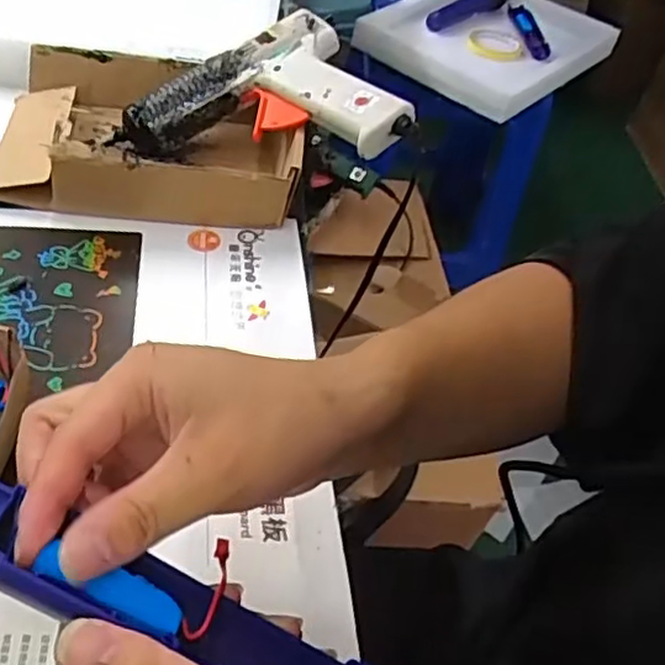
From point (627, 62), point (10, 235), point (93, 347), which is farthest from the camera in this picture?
point (627, 62)

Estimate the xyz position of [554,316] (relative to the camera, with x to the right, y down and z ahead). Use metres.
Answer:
(0.104, -0.009, 0.376)

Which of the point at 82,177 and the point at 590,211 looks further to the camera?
the point at 590,211

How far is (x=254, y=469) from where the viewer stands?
249 millimetres

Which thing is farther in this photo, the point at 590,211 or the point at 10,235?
the point at 590,211

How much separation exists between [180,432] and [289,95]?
1.098 feet

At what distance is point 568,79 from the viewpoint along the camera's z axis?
3.648 feet

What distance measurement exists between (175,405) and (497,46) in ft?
3.386

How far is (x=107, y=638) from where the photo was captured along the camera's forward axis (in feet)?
0.699

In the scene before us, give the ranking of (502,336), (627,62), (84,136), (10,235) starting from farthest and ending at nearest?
(627,62)
(84,136)
(10,235)
(502,336)

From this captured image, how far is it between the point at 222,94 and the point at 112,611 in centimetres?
39.4

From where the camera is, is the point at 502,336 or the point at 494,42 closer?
the point at 502,336

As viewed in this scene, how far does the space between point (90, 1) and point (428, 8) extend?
2.004 ft

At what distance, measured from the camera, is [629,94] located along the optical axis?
1715 mm

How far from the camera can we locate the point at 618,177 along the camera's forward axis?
181.4cm

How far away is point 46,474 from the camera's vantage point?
0.770 ft

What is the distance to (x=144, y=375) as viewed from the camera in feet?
0.835

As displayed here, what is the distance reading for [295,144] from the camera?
512mm

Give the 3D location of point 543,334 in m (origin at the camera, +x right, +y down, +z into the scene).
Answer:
(0.098, 0.000, 0.372)

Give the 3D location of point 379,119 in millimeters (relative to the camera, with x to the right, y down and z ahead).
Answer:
(28, -138, 474)

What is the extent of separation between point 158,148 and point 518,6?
2.881 ft

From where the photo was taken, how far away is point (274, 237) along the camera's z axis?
50.1 centimetres
